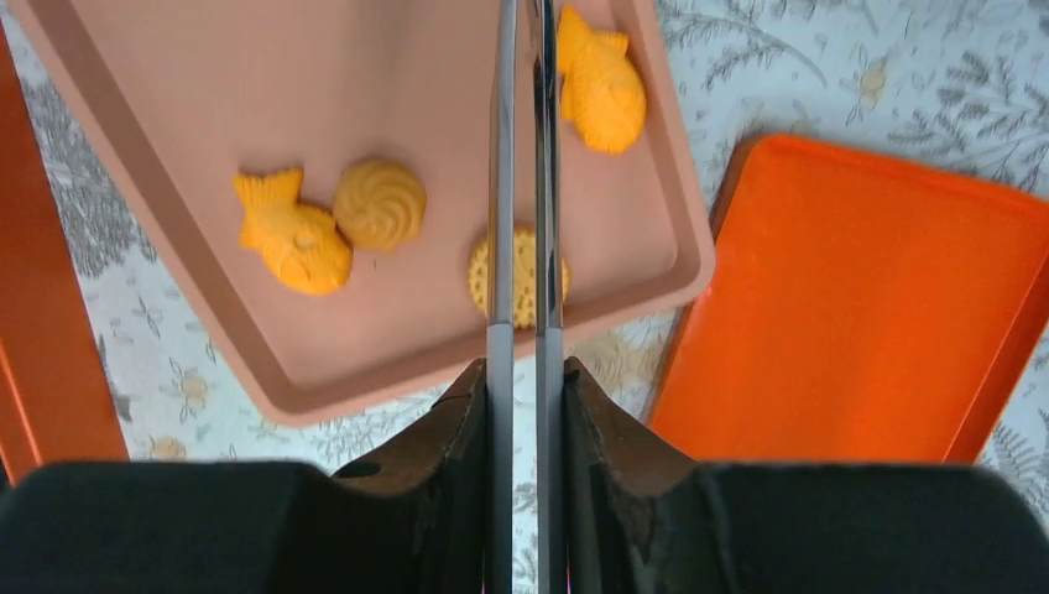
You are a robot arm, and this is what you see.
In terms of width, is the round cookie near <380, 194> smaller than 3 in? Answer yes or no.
Yes
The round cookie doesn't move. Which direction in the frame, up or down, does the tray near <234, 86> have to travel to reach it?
down
